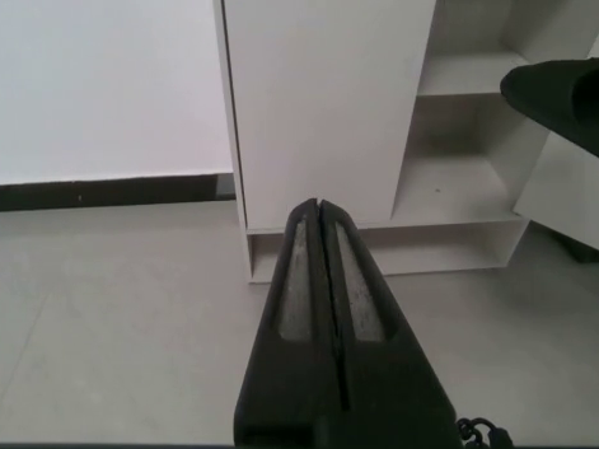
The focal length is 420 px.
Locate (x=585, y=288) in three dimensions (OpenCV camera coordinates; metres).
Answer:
(0.495, 0.110, 0.733)

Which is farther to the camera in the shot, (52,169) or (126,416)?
(52,169)

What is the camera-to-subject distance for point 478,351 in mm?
637

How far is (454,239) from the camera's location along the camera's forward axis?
77.0 centimetres

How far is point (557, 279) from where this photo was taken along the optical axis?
74.5 centimetres

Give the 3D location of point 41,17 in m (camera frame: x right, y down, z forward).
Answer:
(-0.399, -0.321, 0.629)

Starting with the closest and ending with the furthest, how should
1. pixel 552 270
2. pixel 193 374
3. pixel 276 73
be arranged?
pixel 276 73
pixel 193 374
pixel 552 270

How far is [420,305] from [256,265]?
0.934 ft

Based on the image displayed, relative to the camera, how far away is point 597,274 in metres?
0.759

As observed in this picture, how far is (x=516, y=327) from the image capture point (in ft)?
2.200

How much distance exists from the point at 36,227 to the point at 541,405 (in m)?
0.914

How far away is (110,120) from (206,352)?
0.451 metres

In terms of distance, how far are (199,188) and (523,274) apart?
633 mm

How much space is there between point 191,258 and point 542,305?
0.608 m

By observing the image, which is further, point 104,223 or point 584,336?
point 104,223

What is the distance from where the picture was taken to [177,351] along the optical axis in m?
0.614

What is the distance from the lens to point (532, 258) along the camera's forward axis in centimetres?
77.9

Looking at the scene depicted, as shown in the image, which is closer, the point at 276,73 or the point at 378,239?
the point at 276,73

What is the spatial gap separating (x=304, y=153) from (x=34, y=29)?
0.481 meters

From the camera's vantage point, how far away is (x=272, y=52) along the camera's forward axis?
459 mm

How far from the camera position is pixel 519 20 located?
0.647 meters

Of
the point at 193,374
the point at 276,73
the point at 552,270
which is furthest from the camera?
the point at 552,270

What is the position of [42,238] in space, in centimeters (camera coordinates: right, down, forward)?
(-49.3, 2.7, 77.5)
